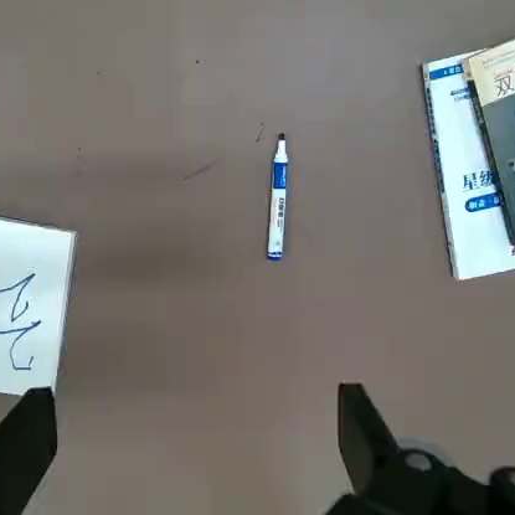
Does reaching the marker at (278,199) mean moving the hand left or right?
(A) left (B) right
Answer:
(B) right
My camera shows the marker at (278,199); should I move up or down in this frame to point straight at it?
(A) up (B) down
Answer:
(A) up
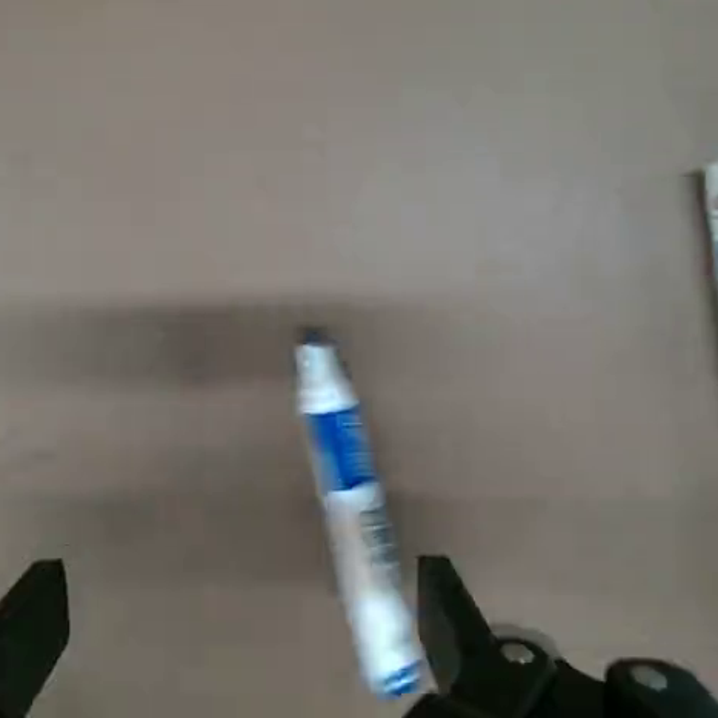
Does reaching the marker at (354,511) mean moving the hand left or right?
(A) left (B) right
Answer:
(B) right
